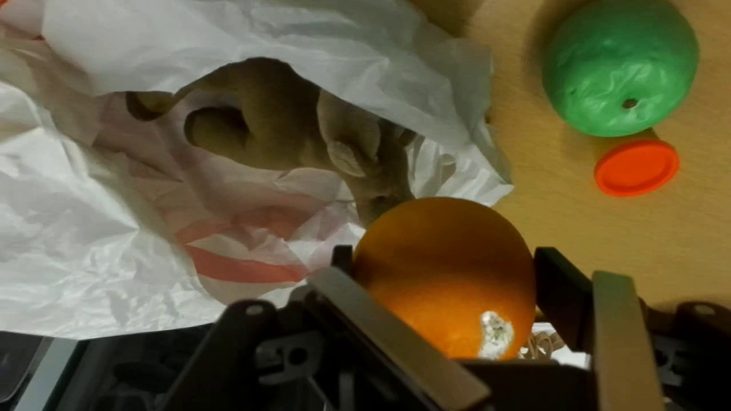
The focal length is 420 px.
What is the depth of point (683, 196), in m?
0.382
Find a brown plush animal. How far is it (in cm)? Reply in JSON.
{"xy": [293, 127], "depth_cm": 28.0}
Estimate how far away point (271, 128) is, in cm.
27.7
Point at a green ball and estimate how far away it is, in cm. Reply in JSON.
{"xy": [620, 66], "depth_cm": 21.9}
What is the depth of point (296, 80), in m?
0.282
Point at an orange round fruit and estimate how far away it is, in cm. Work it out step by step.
Location: (442, 258)
Endpoints: (384, 214), (530, 330)
Apparent size = √((530 - 384)² + (330 - 214)²) = 186 px
True size ≈ 6.4 cm
Distance = focal length · true size / apparent size = 420 · 6.4 / 186 = 14.5 cm
